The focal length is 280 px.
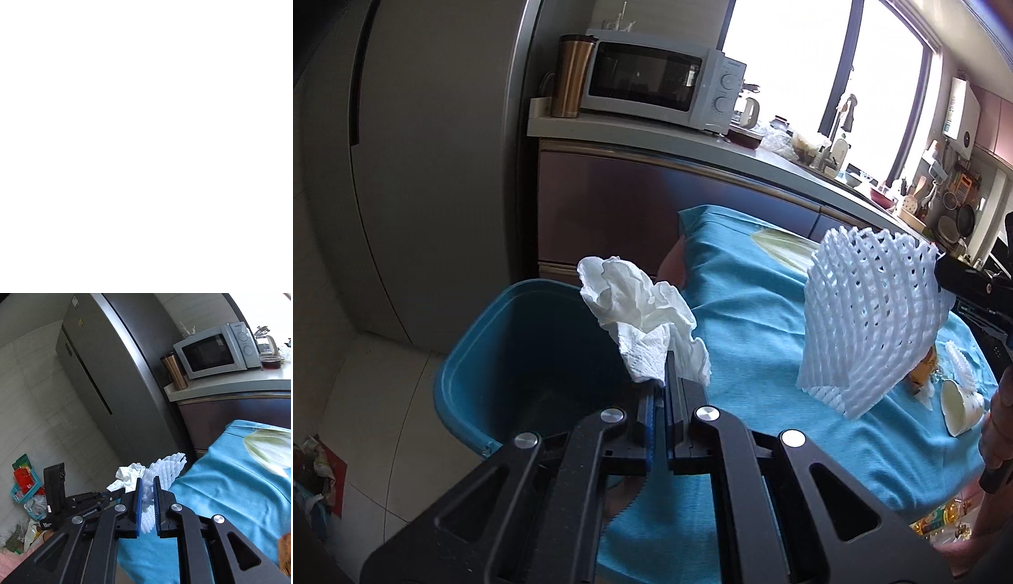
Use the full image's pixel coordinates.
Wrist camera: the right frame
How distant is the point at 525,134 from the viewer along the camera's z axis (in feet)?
1.536

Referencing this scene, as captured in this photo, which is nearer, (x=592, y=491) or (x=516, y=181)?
(x=592, y=491)

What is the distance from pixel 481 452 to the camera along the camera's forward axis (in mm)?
145

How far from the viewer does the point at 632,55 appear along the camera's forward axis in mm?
518

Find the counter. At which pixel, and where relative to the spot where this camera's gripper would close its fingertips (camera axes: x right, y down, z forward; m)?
(653,140), offset (-0.003, -0.342, 0.380)

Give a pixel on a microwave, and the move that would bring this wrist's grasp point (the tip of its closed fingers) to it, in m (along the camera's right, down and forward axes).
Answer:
(658,84), offset (0.007, -0.567, 0.442)

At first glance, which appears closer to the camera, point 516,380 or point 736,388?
point 736,388

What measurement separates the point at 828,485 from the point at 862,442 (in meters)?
0.185

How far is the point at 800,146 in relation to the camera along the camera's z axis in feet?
3.072

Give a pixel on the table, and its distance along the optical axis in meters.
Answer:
(743, 324), 0.232 meters

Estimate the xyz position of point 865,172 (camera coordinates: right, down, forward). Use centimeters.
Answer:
(127.1, -71.9, 120.7)

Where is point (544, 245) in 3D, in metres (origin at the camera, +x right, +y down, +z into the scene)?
(-0.281, -0.111, 0.658)

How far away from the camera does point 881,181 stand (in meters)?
1.221

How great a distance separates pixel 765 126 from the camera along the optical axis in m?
0.908

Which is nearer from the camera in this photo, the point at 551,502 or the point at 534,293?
the point at 551,502

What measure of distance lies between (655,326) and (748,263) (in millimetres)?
205

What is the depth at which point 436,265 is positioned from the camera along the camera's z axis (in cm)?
54.0

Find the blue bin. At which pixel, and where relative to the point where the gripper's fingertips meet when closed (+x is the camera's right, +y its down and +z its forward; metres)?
(473,360), offset (-0.178, 0.034, 0.093)

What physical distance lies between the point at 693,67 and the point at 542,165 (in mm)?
450

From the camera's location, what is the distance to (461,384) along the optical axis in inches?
7.98

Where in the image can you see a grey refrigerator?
[406, 158]

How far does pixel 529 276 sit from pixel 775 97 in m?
1.261
